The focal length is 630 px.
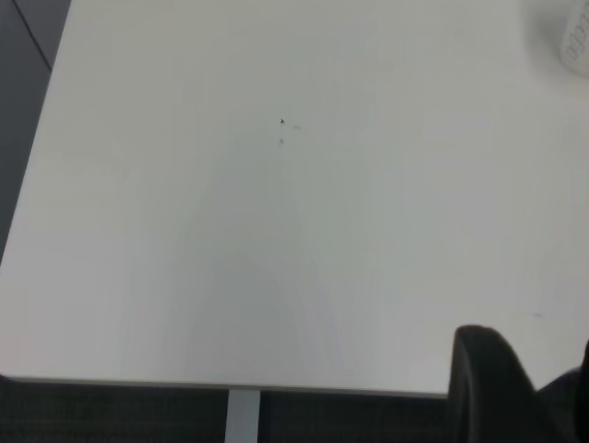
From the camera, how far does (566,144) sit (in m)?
0.550

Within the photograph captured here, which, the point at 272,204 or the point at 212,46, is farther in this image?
the point at 212,46

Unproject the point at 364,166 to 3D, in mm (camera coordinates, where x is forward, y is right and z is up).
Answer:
(546, 60, 48)

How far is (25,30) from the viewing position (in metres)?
1.011

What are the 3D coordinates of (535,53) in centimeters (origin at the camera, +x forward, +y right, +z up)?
(59.7, 22.6, 15.8)

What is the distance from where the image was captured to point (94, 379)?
0.471 meters

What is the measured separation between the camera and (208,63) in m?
0.602

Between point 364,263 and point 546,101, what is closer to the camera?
point 364,263

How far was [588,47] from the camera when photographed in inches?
22.10

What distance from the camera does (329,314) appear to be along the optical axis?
19.11 inches

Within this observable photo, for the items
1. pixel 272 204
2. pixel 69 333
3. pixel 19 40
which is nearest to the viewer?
pixel 69 333

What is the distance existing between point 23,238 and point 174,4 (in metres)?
0.276

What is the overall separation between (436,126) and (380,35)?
11.5 cm

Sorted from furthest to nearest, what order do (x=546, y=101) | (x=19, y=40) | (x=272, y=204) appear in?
(x=19, y=40), (x=546, y=101), (x=272, y=204)

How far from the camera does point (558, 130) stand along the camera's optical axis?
21.93 inches

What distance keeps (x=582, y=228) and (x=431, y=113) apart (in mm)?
160

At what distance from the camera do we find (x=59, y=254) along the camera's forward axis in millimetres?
516

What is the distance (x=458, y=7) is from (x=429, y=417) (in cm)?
84.9

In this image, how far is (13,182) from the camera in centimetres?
102.9

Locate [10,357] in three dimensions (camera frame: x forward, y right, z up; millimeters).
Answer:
(478, -212, -102)

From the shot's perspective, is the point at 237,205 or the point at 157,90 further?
the point at 157,90

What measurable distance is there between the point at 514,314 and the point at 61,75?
45.2cm

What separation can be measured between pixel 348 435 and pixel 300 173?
0.817 metres
